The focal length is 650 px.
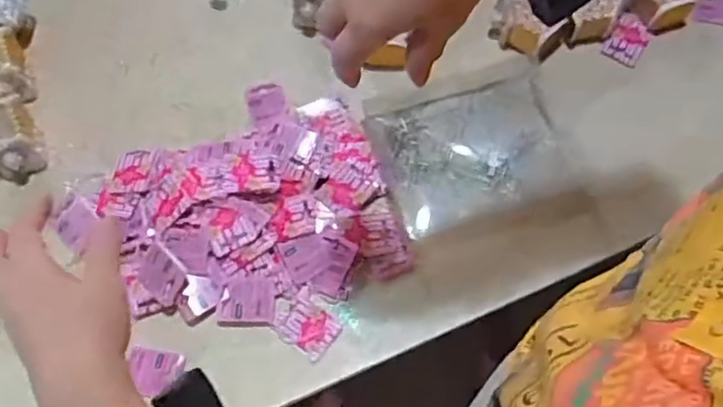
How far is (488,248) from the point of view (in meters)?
0.709

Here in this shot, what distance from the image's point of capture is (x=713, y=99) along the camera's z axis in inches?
30.55

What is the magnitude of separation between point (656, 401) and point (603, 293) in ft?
0.624

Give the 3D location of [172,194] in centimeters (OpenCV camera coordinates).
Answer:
(-20.3, -1.0, 70.1)

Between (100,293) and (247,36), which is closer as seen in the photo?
(100,293)

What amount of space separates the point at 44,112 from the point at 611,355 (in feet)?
2.254

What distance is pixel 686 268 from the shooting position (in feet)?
1.088

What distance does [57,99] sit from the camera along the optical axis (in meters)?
0.769

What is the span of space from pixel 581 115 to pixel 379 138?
23.6 centimetres

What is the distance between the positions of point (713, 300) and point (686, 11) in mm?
609

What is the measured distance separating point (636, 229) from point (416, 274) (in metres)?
0.240

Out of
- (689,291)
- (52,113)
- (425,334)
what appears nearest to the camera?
(689,291)

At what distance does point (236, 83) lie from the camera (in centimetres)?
78.9

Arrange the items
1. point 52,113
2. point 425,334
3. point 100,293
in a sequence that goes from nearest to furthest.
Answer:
point 100,293, point 425,334, point 52,113

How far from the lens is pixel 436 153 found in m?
0.742

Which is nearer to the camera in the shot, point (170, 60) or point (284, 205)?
point (284, 205)

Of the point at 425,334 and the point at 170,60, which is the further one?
the point at 170,60

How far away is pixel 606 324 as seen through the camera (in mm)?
390

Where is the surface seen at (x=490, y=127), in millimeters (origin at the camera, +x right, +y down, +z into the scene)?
(149, -87, 750)

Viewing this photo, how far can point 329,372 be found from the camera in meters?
0.661

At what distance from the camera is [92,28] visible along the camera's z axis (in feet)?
2.624

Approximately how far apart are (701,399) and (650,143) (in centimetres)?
53.3

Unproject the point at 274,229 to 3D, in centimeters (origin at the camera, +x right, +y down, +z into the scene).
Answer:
(-9.2, 2.8, 69.4)
